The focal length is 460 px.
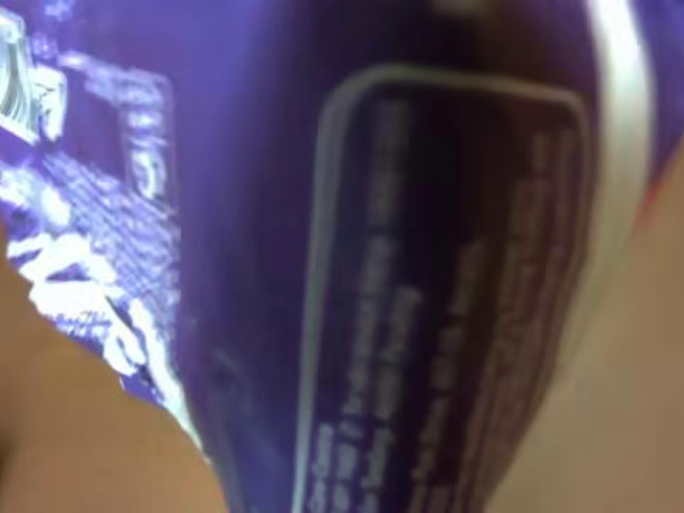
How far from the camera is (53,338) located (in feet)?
1.194

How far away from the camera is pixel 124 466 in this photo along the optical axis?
0.328 metres

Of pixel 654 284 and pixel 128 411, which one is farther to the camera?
pixel 128 411

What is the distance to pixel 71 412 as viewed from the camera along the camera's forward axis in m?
0.346

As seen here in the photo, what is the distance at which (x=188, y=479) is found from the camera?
31.5 centimetres

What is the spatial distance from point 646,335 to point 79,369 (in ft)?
1.286

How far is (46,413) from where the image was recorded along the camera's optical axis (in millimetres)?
351

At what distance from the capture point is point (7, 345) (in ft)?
1.220

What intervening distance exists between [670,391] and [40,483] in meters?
0.426

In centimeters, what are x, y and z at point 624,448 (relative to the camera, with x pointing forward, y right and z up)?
(26.1, 16.5, -11.2)

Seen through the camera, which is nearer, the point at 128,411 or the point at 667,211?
the point at 667,211

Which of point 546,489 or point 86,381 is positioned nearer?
point 546,489

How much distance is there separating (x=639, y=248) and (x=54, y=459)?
1.403ft

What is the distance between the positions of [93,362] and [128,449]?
0.071 metres

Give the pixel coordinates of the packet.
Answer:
(334, 257)

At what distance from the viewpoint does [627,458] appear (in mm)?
260

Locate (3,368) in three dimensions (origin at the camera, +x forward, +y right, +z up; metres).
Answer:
(0.368, -0.264, -0.087)

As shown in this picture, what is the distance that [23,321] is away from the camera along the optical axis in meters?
0.374
